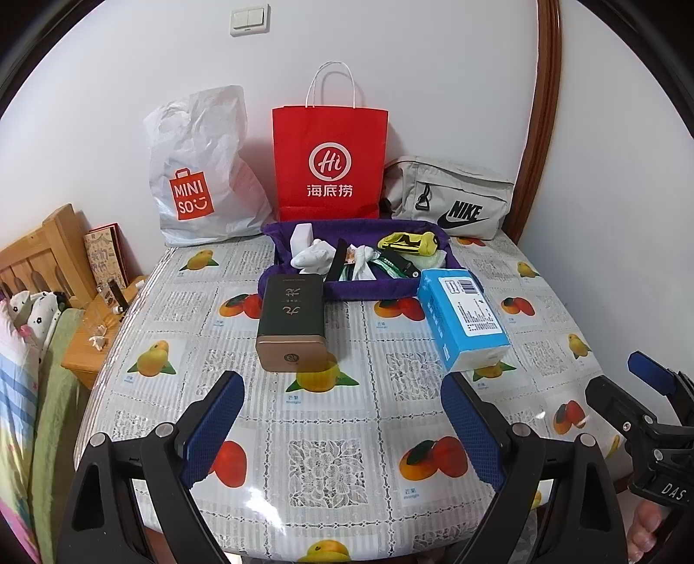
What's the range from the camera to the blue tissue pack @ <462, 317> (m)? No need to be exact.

Around 0.33m.

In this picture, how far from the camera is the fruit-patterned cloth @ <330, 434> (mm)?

Around 270mm.

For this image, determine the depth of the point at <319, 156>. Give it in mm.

Around 478mm.

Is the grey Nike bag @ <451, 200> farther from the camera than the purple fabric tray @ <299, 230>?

Yes.

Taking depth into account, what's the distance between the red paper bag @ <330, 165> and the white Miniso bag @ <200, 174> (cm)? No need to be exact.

Around 26cm.

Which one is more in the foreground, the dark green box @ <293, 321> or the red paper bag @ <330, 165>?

The dark green box.

